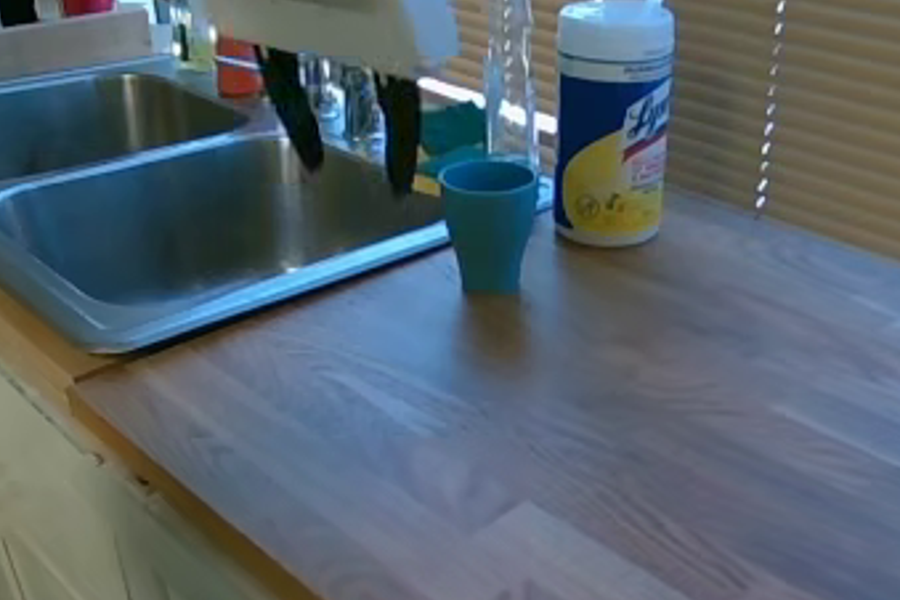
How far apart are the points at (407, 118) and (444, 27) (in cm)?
7.8
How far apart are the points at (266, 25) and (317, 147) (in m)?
0.10
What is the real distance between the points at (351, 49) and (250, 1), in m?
0.09
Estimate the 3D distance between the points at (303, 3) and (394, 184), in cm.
12.7
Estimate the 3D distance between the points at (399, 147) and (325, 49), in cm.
7.6
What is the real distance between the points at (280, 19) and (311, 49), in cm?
2.8
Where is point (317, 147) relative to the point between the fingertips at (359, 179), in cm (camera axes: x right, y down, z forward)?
-3.3, -2.6, 1.2
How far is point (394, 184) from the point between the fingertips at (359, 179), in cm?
4.8
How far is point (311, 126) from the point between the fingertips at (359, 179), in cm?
5.1
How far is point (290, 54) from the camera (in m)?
0.71
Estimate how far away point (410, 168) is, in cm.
71.1
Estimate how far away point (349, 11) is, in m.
0.63
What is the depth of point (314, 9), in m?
0.64
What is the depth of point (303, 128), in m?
0.74
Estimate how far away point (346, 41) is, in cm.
64.4
